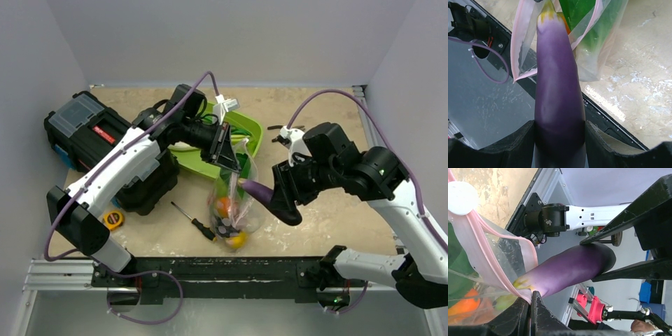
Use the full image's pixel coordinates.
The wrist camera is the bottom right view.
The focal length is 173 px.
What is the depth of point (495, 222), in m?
0.46
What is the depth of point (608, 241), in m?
2.18
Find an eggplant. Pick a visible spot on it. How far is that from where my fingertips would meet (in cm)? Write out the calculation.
Where the fingertips would meet: pixel (532, 293), depth ≈ 14.8 cm
Eggplant: pixel (568, 269), depth ≈ 19.6 cm
Forward = object depth - fingertip depth = 19.6 - 14.8 = 4.8 cm
Right of the fingertips ≈ 3.9 cm
Down from the fingertips ≈ -1.8 cm
Total distance = √(forward² + right² + down²) = √(4.8² + 3.9² + (-1.8)²) = 6.4 cm
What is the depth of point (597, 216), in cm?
44.0
